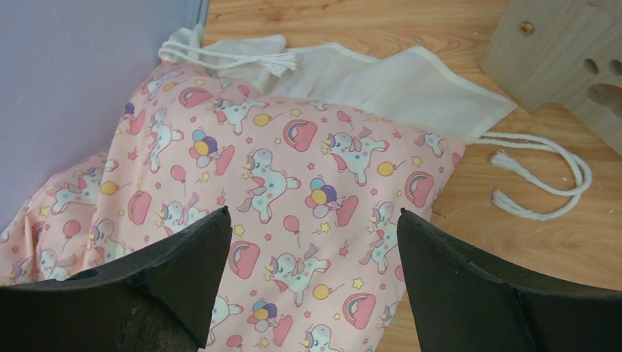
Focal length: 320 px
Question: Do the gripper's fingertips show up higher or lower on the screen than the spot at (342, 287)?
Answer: In the picture, the gripper's fingertips appear higher than the spot at (342, 287).

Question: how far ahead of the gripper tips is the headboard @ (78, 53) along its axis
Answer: 9.7 inches in the pointing direction.

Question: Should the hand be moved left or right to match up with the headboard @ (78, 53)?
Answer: The answer is left.

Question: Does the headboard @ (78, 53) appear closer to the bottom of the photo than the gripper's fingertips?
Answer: No.

